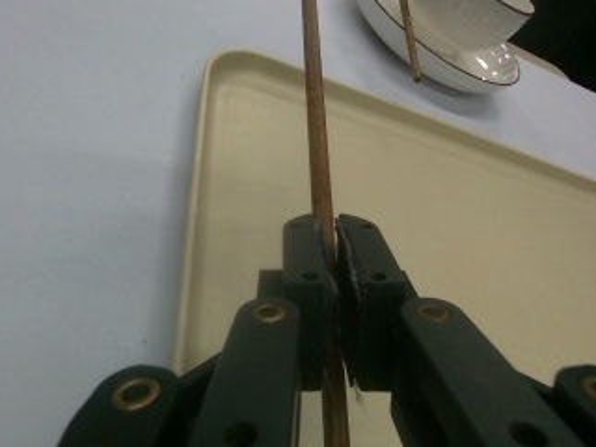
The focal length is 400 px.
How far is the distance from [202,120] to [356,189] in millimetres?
89

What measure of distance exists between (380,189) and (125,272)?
14.3 cm

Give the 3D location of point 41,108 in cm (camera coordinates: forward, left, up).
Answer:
(15.9, 10.4, 4.6)

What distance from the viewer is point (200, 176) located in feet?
0.563

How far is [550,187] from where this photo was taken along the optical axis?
33.0 cm

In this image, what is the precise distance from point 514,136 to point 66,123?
13.92 inches

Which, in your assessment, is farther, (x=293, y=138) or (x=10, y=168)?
(x=293, y=138)

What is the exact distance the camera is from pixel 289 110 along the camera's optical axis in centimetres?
22.7

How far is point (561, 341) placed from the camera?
22.8 centimetres

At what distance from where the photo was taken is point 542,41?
53.15 inches

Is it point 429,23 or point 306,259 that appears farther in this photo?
point 429,23

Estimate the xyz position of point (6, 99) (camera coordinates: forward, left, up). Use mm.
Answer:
(154, 115, 49)

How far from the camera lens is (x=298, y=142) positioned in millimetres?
216

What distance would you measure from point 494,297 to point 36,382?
8.34 inches

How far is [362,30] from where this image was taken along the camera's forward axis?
34.1 cm

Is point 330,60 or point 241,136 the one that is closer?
point 241,136

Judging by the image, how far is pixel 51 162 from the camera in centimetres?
14.9
